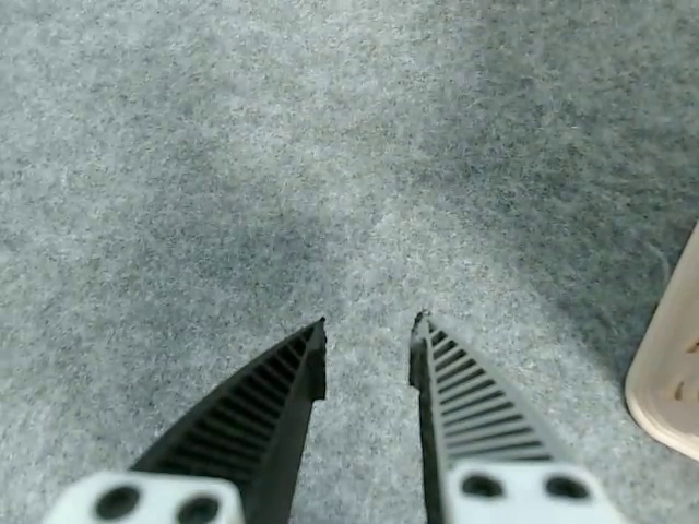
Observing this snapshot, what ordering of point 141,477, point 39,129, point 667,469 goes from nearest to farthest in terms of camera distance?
point 141,477 < point 667,469 < point 39,129

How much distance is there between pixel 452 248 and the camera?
7.90 inches

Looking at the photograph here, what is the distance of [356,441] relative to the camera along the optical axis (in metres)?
0.19

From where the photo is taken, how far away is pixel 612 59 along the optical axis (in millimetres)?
207

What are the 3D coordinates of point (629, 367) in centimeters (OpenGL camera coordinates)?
(10.2, -3.9, -18.1)

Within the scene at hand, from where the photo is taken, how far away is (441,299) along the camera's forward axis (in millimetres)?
197

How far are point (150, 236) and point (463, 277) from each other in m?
0.14

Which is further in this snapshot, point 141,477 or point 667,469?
point 667,469

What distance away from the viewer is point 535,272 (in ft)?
0.63

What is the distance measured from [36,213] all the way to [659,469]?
0.28 m

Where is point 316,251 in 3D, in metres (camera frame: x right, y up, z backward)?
(-0.014, 0.004, -0.210)

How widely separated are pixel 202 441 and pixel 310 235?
132 millimetres

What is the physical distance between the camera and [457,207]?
204 mm

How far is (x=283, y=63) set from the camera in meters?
0.23

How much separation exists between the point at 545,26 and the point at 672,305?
12.8cm

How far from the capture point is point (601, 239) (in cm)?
19.2

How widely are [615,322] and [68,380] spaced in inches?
8.86

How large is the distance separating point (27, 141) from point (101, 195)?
55 mm

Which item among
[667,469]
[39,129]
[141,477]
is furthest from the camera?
[39,129]

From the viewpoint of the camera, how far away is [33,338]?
22.2cm

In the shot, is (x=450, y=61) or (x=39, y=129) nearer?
(x=450, y=61)

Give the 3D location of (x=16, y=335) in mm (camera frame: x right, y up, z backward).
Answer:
(-151, -34, -223)

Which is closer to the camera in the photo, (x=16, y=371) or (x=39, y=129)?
(x=16, y=371)
